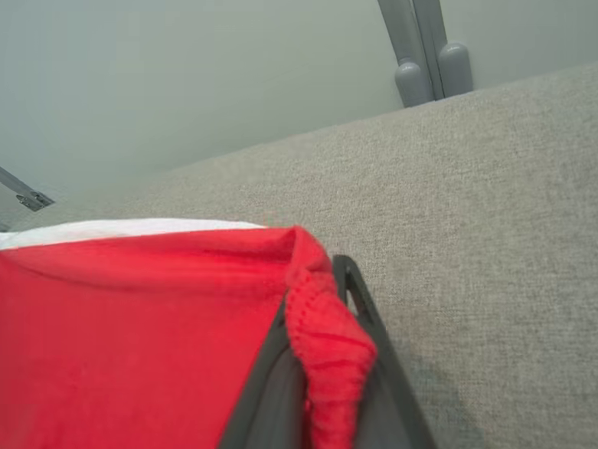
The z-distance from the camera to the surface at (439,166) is 22.1 cm.
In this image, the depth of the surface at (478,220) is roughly 18.7 cm.
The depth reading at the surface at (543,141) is 20.1 cm.
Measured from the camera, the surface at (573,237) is 16.0 cm away.
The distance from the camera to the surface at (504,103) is 23.1 cm.
